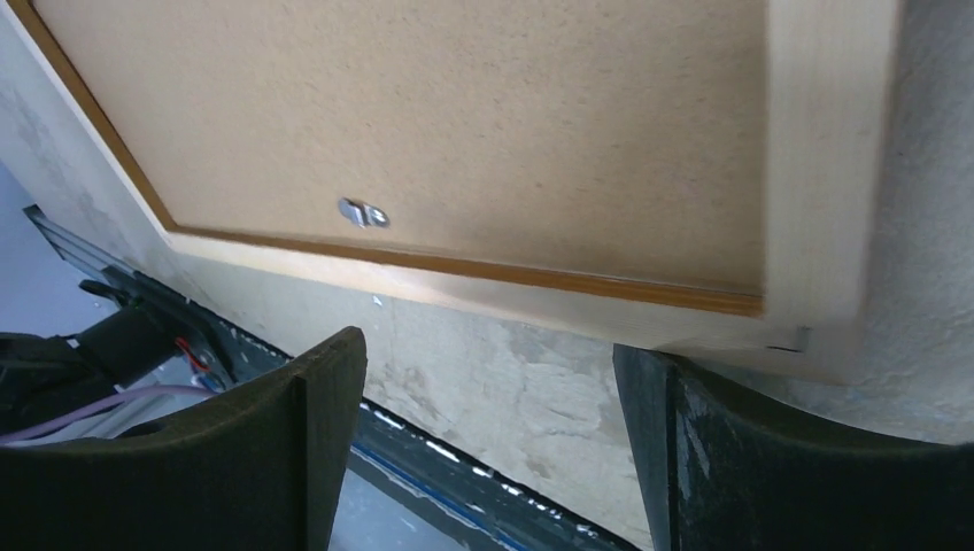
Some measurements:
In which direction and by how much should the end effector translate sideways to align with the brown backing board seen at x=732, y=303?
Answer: right by 2.2 inches
